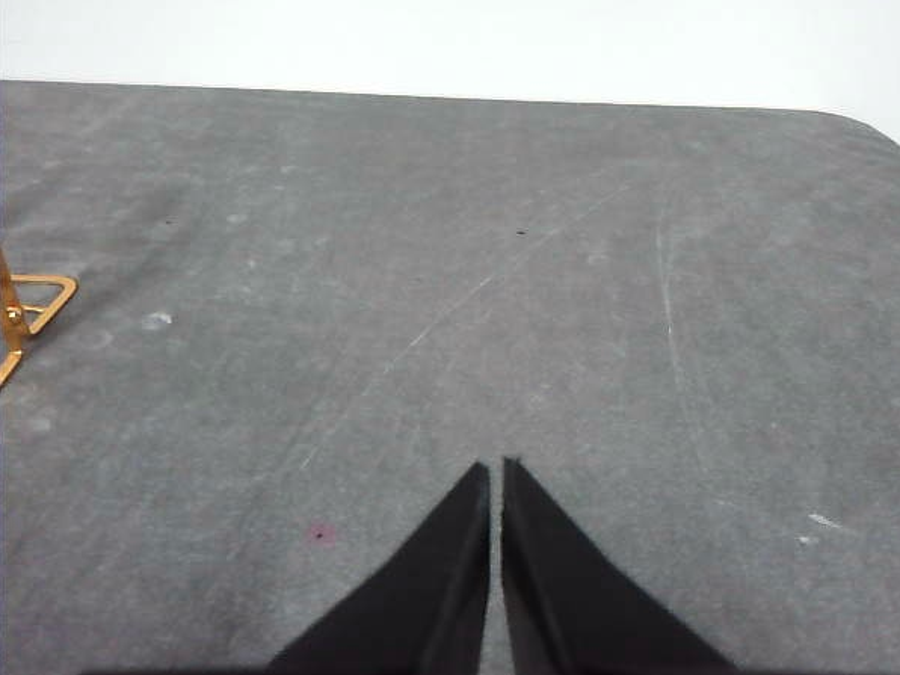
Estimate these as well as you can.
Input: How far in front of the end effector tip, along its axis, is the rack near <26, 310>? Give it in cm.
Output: 23.1
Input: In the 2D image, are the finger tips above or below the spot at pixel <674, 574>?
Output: above
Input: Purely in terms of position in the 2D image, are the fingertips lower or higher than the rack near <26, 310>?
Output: lower
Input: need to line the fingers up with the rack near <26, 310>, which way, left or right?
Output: left
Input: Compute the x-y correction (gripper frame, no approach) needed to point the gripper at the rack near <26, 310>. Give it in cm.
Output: 24.4 to the left / 5.2 down
